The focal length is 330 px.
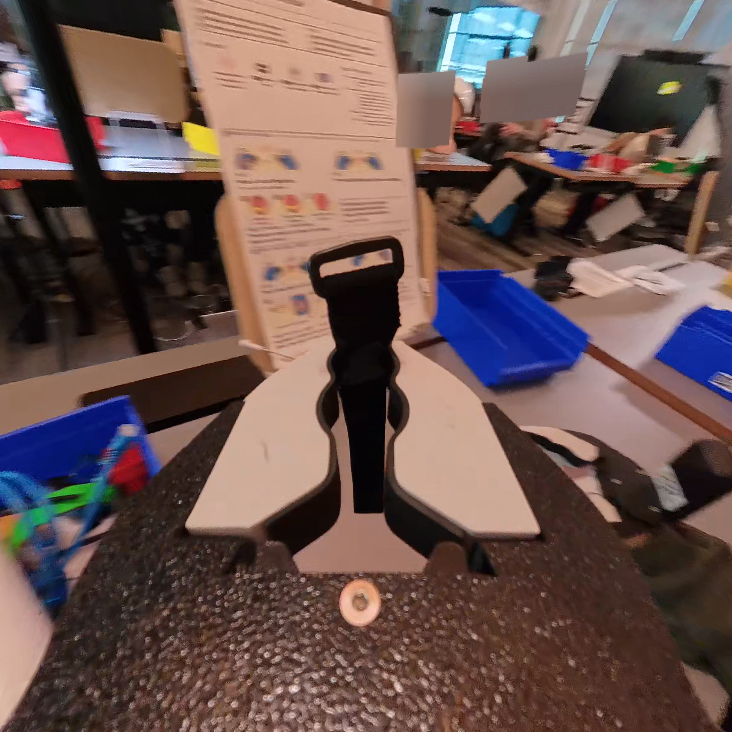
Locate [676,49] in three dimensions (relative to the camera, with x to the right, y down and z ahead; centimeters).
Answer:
(444.6, -451.8, 495.9)

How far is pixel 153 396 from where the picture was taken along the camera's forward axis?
19.97 inches

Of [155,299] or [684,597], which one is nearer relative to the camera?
[684,597]

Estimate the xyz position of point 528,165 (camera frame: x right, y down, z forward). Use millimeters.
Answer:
(1482, -1821, 3124)

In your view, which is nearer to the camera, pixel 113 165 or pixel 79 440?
pixel 79 440

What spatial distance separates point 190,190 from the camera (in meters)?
1.472

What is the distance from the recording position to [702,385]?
73.6cm

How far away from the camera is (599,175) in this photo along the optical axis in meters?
2.897

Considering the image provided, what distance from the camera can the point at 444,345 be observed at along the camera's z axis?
72.8 cm

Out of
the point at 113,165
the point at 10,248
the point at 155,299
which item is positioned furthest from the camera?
the point at 155,299

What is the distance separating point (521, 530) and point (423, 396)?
4.3 centimetres

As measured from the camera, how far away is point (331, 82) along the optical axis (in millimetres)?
441

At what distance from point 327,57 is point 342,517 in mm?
583

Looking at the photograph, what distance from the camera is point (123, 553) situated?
0.057 meters

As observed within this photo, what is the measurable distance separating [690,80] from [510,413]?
712.7cm

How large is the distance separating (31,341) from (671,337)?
227.2cm

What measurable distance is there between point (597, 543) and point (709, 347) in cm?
93.2

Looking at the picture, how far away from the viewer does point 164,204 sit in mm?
1518

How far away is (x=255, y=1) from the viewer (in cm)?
38.6

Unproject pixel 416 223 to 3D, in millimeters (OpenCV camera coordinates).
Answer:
(81, -229, 546)

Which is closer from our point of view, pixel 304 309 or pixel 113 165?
pixel 304 309

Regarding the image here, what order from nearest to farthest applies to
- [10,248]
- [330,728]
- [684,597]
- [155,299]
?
[330,728] → [684,597] → [10,248] → [155,299]

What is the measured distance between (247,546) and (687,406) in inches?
35.62
